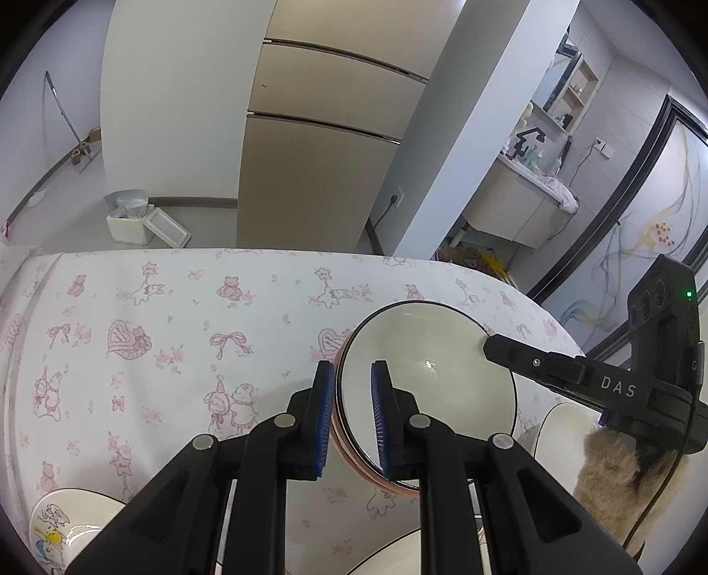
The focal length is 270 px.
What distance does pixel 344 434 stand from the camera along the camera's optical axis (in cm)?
12.2

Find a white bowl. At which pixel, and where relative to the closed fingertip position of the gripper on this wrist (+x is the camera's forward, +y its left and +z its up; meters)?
[425,354], offset (0.048, -0.049, -0.003)

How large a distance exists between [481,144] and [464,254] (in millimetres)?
1076

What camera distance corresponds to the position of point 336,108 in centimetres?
68.0

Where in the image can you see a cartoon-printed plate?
(67, 527)

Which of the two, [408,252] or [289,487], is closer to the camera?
[289,487]

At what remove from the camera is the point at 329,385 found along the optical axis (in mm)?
100

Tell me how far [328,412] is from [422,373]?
105mm

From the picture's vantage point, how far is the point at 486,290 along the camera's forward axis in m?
0.39

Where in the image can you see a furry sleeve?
[611, 469]

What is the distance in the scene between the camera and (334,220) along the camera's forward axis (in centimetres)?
103.9

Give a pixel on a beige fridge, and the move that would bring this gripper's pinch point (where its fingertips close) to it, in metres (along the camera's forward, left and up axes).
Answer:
[319, 155], offset (0.670, 0.112, 0.504)

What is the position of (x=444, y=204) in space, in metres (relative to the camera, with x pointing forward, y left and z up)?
(1.164, -0.422, 0.435)

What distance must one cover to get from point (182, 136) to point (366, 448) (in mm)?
1512

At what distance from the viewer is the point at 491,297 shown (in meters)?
0.38

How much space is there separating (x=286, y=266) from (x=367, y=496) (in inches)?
9.13

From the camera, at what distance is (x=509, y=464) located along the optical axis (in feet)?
0.18

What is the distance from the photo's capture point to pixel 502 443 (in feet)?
0.21

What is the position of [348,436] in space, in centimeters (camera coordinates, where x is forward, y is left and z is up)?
(12.0, 0.2, -6.7)

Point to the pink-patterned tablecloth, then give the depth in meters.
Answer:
(177, 318), 0.203 meters

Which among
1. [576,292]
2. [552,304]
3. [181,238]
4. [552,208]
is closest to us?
[181,238]

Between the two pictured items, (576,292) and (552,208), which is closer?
(552,208)
